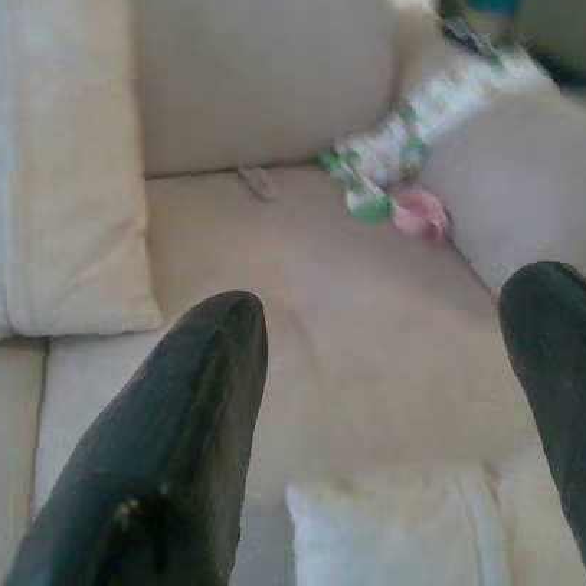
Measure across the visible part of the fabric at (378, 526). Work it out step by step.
Actual size: about 14.9 cm
Opposite edges: (295, 526), (501, 526)
Size in the image = 501 - 295 = 206 px
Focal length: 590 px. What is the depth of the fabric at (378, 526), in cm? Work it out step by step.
Depth = focal length * actual size / size in the image = 590 * 14.9 / 206 = 42.7 cm
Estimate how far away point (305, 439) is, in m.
0.611
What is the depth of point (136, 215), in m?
0.726
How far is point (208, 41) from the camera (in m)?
0.906
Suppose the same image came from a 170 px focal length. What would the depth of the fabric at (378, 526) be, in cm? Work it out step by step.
Depth = focal length * actual size / size in the image = 170 * 14.9 / 206 = 12.3 cm
